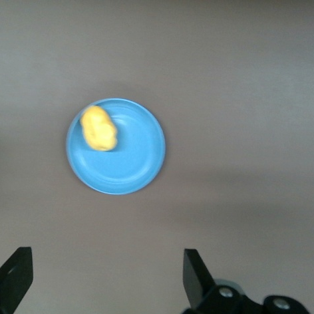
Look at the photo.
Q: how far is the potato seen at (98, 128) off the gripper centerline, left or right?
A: Left by 4.2 centimetres.
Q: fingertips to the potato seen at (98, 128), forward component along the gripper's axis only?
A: 33.8 centimetres.
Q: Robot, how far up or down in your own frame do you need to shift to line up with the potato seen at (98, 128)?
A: Up by 8.2 centimetres.
